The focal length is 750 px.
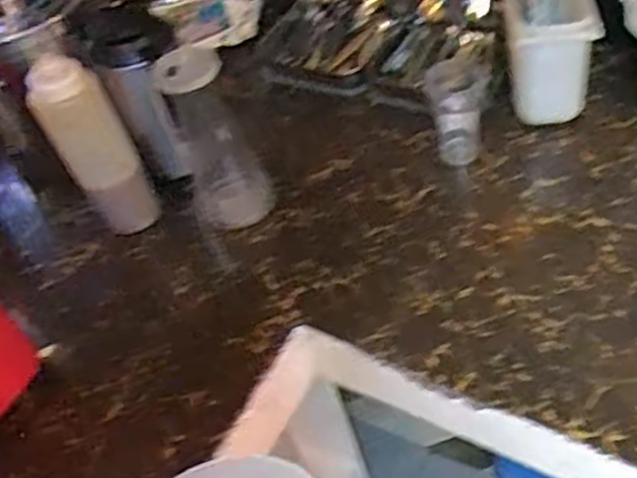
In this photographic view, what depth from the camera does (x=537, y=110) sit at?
3.509 ft

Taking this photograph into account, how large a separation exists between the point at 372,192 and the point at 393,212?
0.165 ft

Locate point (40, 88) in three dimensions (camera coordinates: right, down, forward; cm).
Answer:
(-31.2, -17.4, 92.5)

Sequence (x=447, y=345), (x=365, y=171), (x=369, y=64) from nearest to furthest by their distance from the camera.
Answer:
(x=447, y=345), (x=365, y=171), (x=369, y=64)

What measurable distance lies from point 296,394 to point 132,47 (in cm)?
48.5

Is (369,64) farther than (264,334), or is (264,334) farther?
(369,64)

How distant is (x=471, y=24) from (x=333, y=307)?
2.002ft

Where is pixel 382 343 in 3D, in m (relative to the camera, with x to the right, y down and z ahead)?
(0.080, 0.126, 0.902)

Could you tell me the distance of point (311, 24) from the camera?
1.336 metres

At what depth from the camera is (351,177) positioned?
3.606 ft

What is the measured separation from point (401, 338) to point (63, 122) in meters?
0.483

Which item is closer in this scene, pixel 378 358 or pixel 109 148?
pixel 378 358

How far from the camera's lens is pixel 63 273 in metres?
1.085

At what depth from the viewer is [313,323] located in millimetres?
943

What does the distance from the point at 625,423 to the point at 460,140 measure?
1.590ft

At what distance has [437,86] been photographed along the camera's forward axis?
103.0 centimetres

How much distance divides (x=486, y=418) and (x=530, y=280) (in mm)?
186

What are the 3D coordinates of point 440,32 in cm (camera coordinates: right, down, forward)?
(20.7, -34.6, 123.1)

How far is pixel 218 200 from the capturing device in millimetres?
1104

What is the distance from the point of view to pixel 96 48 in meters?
0.985

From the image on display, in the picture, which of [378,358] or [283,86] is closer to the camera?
[378,358]

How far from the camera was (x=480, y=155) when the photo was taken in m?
1.070

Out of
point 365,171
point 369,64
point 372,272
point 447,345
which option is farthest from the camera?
point 369,64
